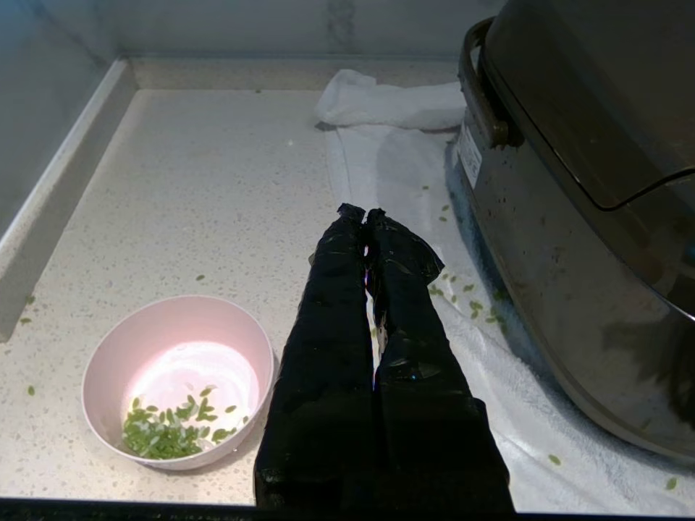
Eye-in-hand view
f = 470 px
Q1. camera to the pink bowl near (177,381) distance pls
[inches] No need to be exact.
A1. 13

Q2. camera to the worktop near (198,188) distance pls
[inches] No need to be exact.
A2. 19

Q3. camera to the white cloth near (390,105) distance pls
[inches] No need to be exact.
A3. 23

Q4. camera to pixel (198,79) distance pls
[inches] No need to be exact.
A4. 24

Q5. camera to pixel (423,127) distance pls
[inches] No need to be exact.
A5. 22

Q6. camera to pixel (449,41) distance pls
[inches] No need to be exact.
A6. 25

